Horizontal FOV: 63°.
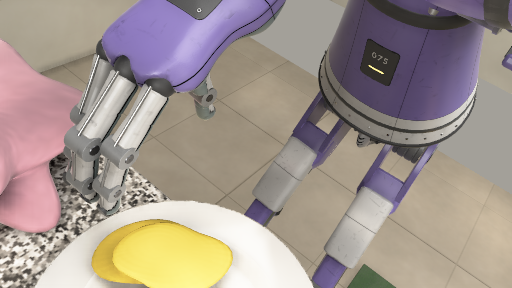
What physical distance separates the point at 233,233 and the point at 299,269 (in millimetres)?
77

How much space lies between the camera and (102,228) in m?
0.412

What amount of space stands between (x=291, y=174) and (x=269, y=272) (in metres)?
0.484

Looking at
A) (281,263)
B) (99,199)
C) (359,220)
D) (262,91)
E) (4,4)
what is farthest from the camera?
(262,91)

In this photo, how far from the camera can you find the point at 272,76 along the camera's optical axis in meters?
2.317

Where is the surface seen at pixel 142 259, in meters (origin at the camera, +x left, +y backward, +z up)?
(0.102, -0.375, -0.103)

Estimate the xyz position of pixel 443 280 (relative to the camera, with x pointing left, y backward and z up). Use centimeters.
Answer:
(-70.2, -157.0, -51.1)

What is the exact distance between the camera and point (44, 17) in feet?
5.937

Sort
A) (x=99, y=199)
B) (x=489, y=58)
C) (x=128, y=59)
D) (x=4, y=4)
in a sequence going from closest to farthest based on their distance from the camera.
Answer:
1. (x=128, y=59)
2. (x=99, y=199)
3. (x=4, y=4)
4. (x=489, y=58)

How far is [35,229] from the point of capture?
1.323 feet

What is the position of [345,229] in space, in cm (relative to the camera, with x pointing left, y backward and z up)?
(-18.0, -84.1, -17.2)

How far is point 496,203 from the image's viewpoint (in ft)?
6.367

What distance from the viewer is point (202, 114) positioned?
346 mm

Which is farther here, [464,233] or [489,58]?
[489,58]

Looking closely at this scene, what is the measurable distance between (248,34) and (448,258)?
66.01 inches

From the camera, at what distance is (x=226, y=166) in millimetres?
1762

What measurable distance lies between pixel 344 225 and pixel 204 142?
1087mm

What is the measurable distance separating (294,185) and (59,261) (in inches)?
22.90

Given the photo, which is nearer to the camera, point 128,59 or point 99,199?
point 128,59

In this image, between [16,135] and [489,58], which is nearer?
[16,135]

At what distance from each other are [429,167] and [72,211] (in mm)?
1899

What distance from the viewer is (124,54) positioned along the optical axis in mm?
227

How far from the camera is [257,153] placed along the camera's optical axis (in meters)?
1.856
